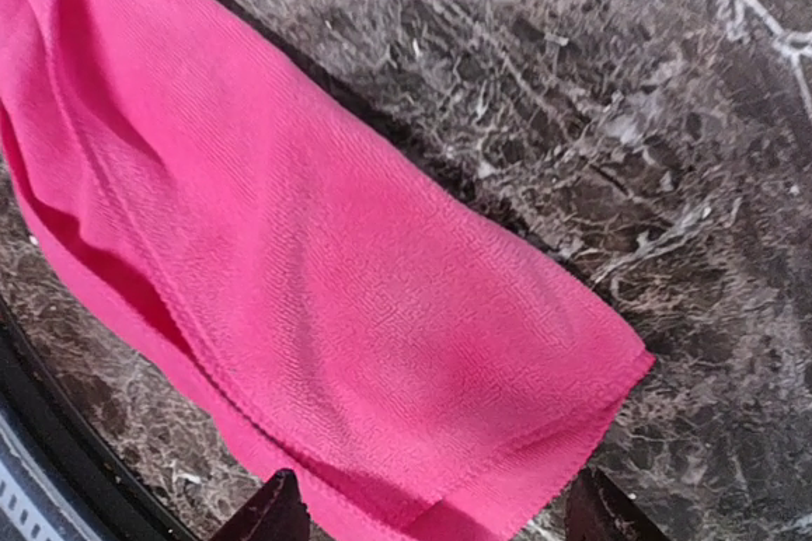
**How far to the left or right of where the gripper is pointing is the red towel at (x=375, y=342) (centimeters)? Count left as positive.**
+2.0

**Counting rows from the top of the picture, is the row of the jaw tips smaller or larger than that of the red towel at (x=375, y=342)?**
larger

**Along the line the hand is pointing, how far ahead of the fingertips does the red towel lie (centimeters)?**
6.2

